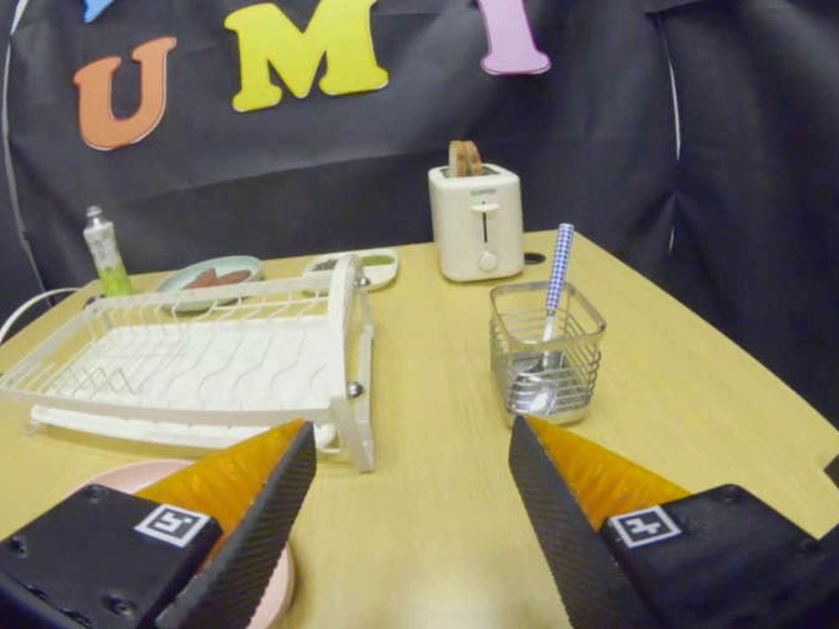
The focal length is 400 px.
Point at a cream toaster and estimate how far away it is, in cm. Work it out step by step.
Pixel: (477, 220)
Opposite edges: (433, 225), (521, 218)
Span in the image = √((521 - 433)² + (225 - 218)²) = 88 px
Actual span ≈ 12.6 cm
Distance from the camera = focal length · actual span / span in the image = 400 · 12.6 / 88 = 57.3 cm
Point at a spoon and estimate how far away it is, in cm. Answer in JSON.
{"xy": [554, 291], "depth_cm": 31.7}
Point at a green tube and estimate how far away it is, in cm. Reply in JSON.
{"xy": [108, 255], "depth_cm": 55.7}
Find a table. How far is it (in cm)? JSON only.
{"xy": [433, 510], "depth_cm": 22.2}
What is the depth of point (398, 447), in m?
0.287
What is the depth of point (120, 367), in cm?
37.5
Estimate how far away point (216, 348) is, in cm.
42.6
